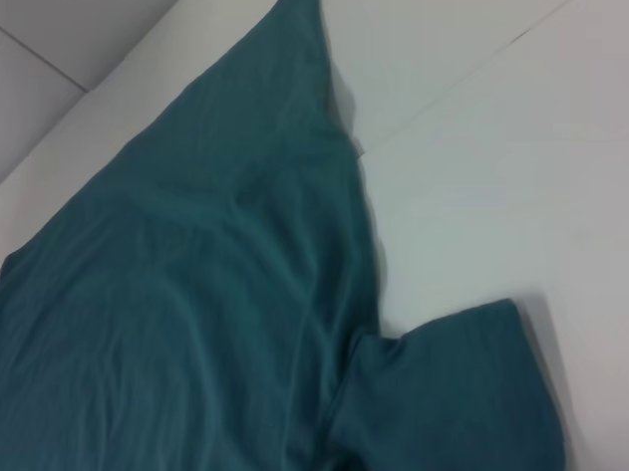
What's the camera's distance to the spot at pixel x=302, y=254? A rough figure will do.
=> Roughly 36 cm
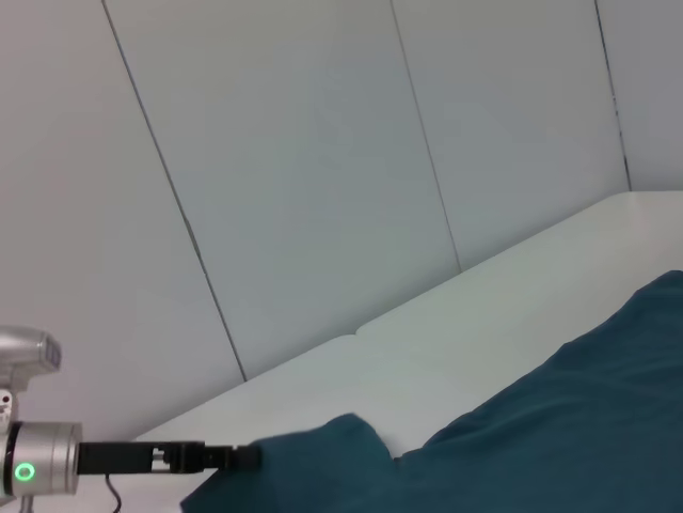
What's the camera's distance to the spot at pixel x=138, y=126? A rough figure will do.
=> Roughly 79 cm
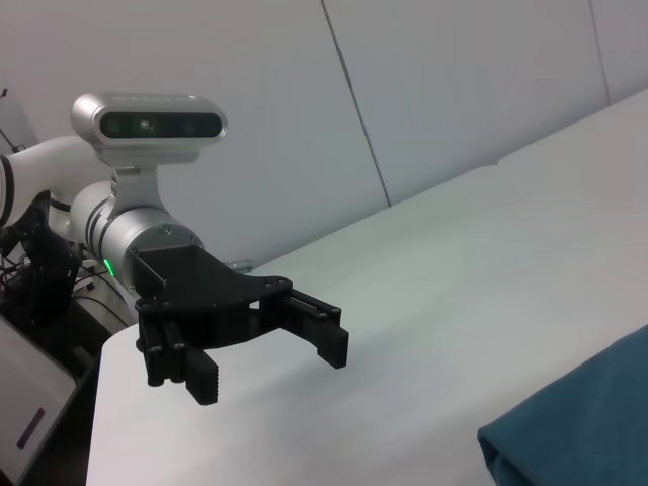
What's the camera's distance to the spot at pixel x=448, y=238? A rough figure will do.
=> Roughly 73 cm
